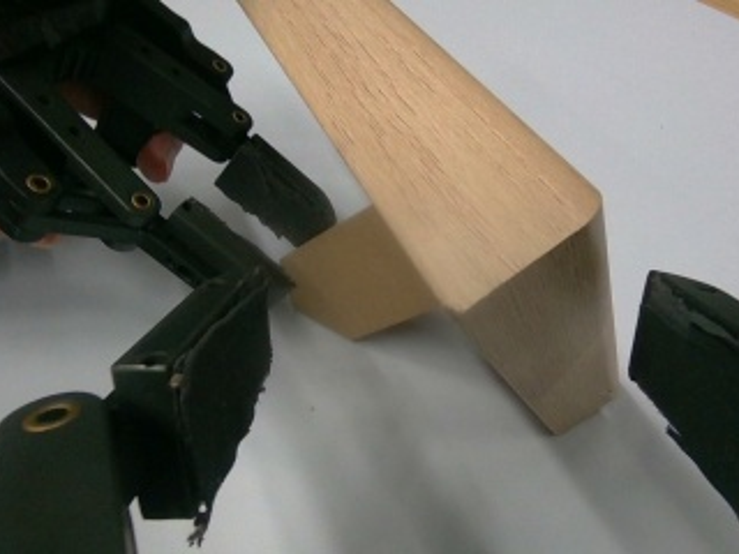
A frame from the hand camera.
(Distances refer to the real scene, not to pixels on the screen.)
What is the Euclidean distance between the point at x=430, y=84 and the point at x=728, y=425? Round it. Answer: It comes to 3 inches.
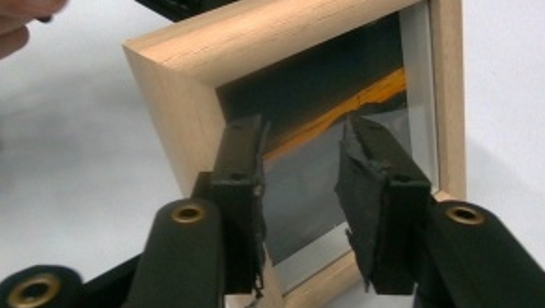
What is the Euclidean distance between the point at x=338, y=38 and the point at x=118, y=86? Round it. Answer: It comes to 7 inches.
